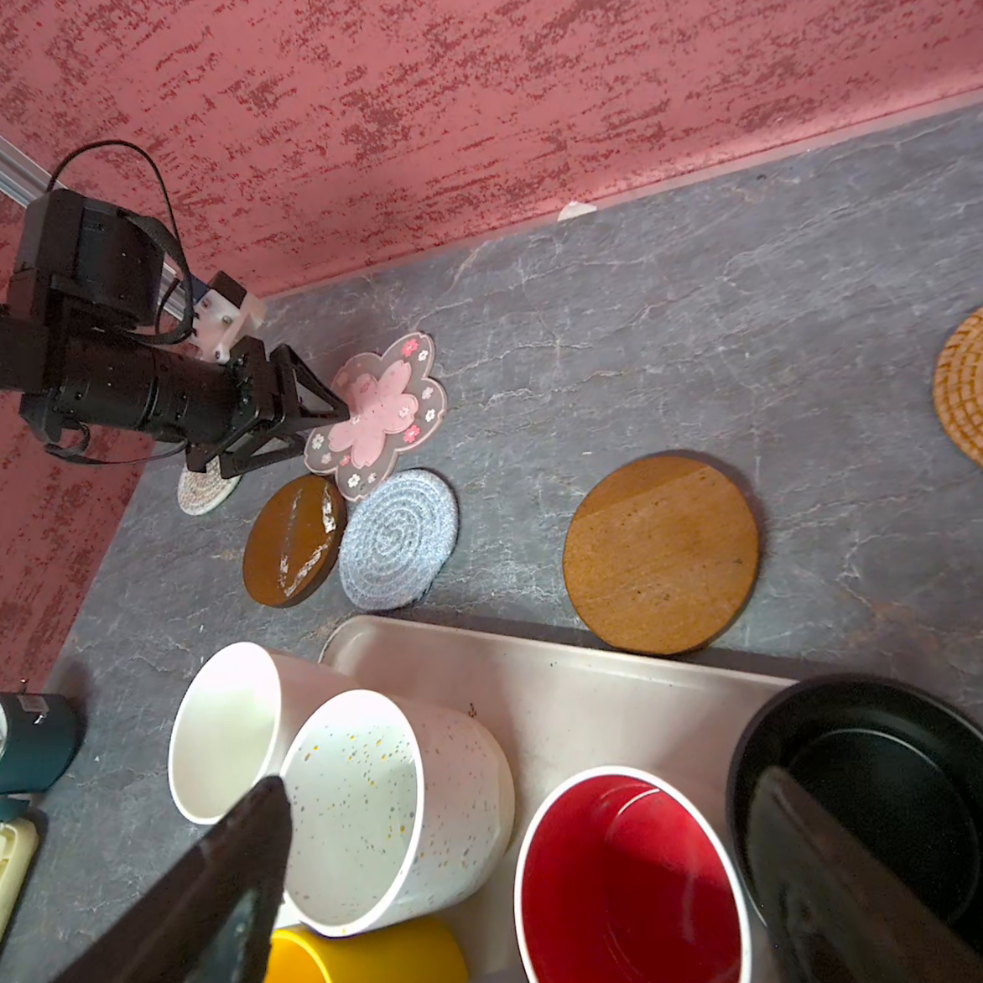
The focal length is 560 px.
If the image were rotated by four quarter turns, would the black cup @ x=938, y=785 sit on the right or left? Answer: right
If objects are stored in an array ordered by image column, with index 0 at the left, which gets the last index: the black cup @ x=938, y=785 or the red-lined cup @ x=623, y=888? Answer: the black cup
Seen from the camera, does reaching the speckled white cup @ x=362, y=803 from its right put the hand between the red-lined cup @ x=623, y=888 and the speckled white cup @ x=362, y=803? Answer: yes
